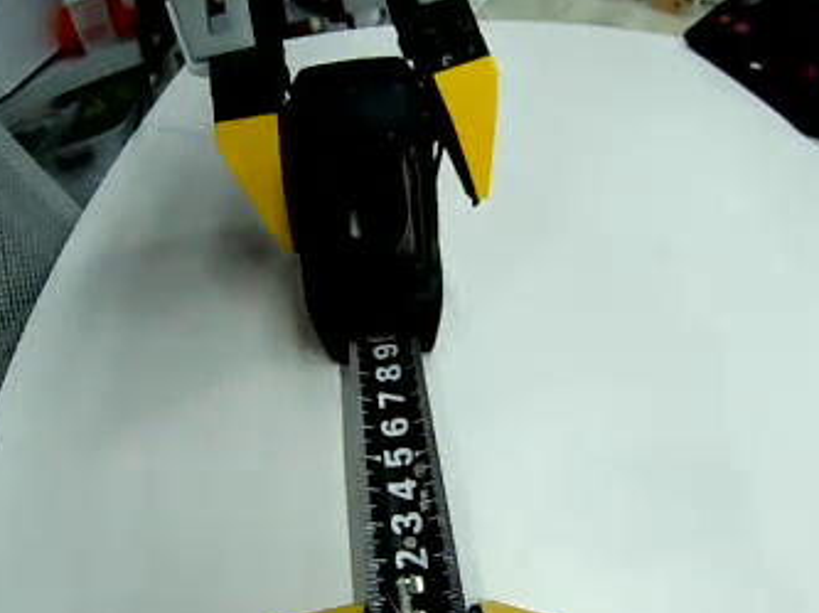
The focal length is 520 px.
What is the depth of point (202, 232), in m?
0.240
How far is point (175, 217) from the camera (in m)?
0.251
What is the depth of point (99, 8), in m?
0.784
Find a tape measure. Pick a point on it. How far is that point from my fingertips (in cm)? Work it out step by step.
Where the fingertips would meet: pixel (436, 585), depth ≈ 12.5 cm
Tape measure: pixel (411, 594), depth ≈ 11.7 cm
Ahead = object depth - fingertip depth = 11.7 - 12.5 = -0.8 cm
Right of the fingertips ≈ -0.6 cm
Down from the fingertips ≈ -0.2 cm
Distance = sqrt(ahead^2 + right^2 + down^2) = sqrt((-0.8)^2 + (-0.6)^2 + (-0.2)^2) = 1.0 cm
